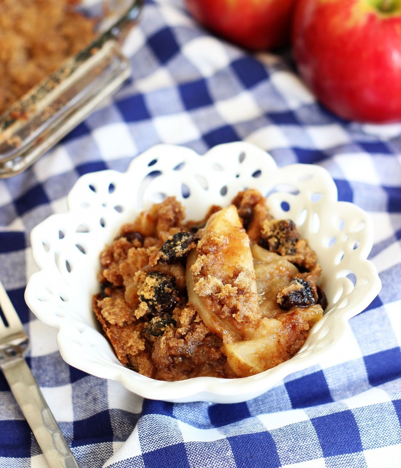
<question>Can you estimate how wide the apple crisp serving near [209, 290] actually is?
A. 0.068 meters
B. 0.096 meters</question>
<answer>B</answer>
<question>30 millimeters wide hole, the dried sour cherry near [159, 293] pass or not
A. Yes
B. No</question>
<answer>A</answer>
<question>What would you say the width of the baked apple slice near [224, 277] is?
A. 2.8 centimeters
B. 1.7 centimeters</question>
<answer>A</answer>
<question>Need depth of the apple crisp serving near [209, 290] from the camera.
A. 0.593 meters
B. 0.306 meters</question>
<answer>B</answer>
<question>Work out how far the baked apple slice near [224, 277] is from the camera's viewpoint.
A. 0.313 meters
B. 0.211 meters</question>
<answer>A</answer>
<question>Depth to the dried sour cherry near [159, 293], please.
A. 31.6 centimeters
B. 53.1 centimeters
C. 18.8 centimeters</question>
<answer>A</answer>
